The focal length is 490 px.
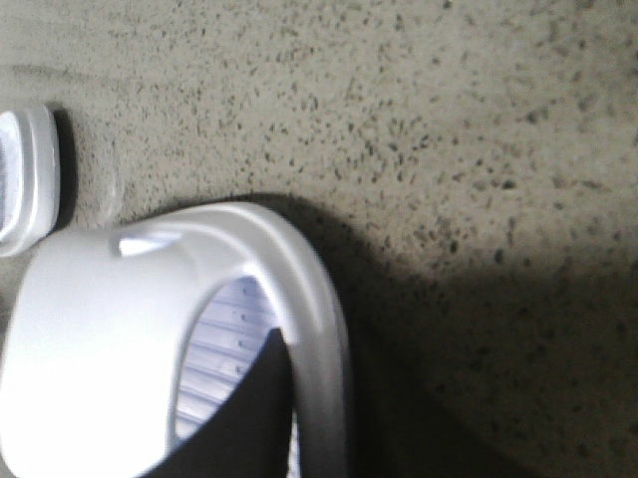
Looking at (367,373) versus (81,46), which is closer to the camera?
(367,373)

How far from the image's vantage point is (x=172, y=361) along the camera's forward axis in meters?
0.120

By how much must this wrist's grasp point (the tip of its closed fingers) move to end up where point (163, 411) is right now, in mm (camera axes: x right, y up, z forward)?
(-39, -12, 1)

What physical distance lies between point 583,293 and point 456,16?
0.063 m

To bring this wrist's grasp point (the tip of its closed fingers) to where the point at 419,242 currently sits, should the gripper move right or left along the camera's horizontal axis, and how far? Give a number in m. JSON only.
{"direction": "right", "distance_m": 0.022}

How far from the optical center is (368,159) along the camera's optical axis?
0.127 meters

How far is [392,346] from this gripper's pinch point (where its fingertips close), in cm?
1.9

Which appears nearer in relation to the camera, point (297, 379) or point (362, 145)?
point (297, 379)

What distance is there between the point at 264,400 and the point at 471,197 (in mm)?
60

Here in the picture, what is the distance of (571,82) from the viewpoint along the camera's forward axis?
9.0 cm

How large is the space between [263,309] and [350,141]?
0.053 meters

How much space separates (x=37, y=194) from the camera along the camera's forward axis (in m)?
0.281

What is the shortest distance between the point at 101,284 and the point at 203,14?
4.06 inches

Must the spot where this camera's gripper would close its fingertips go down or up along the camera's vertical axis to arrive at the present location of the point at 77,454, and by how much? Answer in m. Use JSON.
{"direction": "down", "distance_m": 0.030}

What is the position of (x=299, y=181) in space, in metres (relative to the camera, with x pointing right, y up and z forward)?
(-0.007, 0.014, 0.147)

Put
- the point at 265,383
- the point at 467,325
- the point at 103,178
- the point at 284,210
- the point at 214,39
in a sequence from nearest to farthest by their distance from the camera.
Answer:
the point at 265,383
the point at 467,325
the point at 284,210
the point at 214,39
the point at 103,178

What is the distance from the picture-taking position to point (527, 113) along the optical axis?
3.80 inches

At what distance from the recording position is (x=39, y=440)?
0.143 m

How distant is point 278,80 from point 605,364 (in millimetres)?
114

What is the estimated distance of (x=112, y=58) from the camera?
0.793 ft

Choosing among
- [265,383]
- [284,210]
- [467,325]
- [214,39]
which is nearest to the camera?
[265,383]

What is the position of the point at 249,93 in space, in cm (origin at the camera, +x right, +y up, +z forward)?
(-2.4, 4.5, 16.2)

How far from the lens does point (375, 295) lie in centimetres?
12.8

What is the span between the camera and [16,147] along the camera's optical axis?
27.9 cm

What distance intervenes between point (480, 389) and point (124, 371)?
0.289 feet

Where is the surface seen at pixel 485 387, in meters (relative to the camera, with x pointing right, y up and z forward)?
(0.035, -0.035, 0.107)
